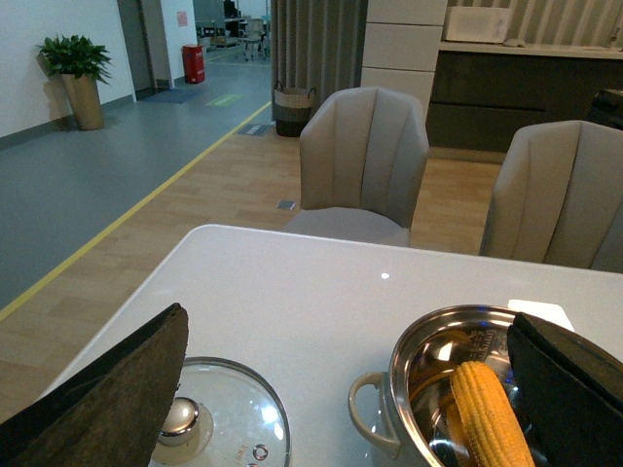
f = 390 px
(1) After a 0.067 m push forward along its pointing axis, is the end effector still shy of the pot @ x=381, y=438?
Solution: yes
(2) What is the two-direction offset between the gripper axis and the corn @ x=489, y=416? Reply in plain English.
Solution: Pointing the fingers straight at the corn @ x=489, y=416 calls for a shift of 0.144 m right and 0.228 m down.
